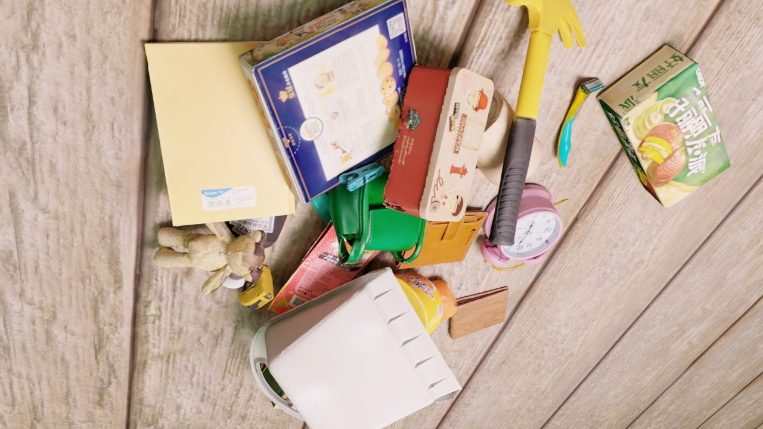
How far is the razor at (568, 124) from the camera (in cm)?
75.9
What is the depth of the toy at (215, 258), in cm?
69.1
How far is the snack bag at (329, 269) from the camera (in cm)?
79.0
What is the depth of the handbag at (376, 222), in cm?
70.3
